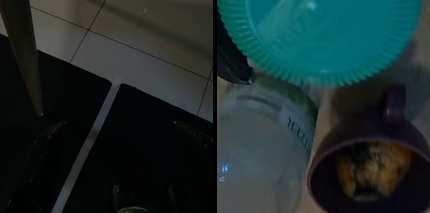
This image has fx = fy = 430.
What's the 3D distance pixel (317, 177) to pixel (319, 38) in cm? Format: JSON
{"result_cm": 25.8}
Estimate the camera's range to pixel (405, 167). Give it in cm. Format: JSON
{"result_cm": 33.4}
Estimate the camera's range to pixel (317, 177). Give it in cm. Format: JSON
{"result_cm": 33.5}
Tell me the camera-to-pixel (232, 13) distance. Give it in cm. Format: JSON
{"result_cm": 7.5}
